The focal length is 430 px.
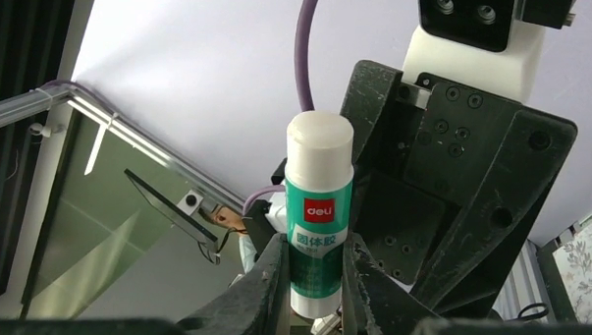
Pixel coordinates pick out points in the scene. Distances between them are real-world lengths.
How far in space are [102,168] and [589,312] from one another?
320.0 centimetres

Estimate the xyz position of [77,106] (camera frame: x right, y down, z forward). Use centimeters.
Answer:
(-45.7, -12.7, 91.7)

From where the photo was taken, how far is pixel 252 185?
0.897 metres

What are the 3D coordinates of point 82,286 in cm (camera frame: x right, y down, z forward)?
(-191.8, 107.4, 387.2)

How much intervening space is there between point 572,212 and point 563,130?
0.702 m

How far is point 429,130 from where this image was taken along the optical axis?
7.44 inches

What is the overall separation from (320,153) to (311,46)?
65.7 cm

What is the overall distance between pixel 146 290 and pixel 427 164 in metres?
2.468

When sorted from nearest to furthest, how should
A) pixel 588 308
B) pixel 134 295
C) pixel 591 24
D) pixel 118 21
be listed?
1. pixel 588 308
2. pixel 591 24
3. pixel 118 21
4. pixel 134 295

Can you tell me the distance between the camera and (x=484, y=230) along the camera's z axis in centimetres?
15.7

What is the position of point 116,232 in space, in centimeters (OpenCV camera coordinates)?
(-142.8, 51.9, 343.7)

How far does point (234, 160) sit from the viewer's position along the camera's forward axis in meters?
0.885

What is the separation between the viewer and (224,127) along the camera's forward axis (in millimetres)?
855

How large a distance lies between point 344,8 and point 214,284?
2.091 meters

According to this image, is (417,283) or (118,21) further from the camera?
(118,21)

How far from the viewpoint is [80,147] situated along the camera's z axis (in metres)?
3.133

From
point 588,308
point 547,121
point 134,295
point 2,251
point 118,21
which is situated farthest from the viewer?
point 2,251

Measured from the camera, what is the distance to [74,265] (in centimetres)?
376.6

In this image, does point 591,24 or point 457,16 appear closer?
point 457,16

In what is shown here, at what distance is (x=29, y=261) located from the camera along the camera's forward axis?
369.6cm

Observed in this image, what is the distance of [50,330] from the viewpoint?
3.4 cm

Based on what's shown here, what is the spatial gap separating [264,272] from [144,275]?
2.572 m

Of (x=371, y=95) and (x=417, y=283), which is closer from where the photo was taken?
(x=417, y=283)
